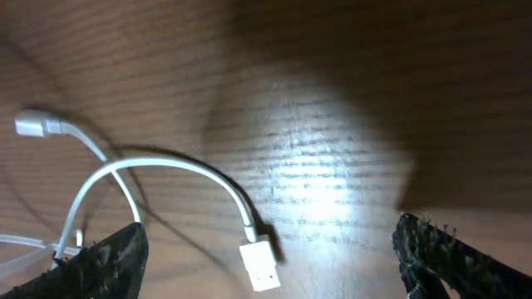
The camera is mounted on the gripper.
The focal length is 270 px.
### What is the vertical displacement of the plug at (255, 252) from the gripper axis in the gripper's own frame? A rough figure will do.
Down: 1 in

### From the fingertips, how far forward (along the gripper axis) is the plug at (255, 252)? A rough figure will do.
Approximately 1 in

